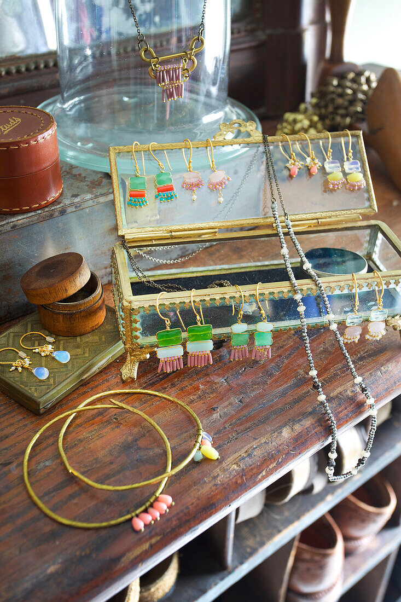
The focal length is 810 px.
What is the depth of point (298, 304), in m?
0.414
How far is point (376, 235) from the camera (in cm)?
46.7
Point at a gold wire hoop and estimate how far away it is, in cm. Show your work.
Pixel: (81, 522)
Edges: (30, 495), (167, 439)
Span in the image = sqrt((167 - 30)^2 + (495 - 439)^2) = 148 px
True span ≈ 6.5 cm
Depth = focal length * true span / span in the image = 810 * 6.5 / 148 = 35.6 cm
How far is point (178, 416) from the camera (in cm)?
40.2
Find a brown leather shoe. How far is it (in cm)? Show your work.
Pixel: (365, 513)
Edges: (345, 551), (387, 480)
Span in the image = sqrt((387 - 345)^2 + (551 - 480)^2) = 82 px
True span ≈ 5.9 cm
Depth = focal length * true span / span in the image = 810 * 5.9 / 82 = 58.3 cm
